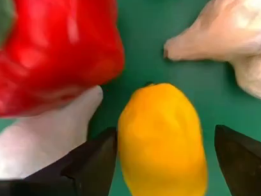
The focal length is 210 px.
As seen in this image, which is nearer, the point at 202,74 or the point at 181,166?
the point at 181,166

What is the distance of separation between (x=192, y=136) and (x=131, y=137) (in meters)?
0.028

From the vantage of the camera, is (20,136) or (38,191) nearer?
(38,191)

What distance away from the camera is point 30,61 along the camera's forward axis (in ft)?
0.205

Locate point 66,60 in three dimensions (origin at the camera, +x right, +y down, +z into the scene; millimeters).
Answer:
(-20, -12, 67)

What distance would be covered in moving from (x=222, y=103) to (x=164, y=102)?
0.057 m

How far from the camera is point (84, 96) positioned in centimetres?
11.9

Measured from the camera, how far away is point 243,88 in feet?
0.379

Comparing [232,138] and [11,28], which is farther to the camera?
[232,138]

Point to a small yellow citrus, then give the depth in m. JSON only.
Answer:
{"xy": [160, 147], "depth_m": 0.092}

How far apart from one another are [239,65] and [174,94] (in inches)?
1.79

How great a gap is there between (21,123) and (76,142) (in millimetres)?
29

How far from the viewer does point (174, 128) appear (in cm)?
9.1

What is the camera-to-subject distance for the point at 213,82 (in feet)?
0.430

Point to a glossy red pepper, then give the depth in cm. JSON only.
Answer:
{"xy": [34, 44], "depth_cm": 6.2}

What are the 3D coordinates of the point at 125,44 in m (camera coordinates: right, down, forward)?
(-0.003, -0.034, 0.133)

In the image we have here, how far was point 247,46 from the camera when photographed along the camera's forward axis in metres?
0.096

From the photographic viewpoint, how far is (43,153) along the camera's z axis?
9.9cm

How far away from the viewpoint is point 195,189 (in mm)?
95
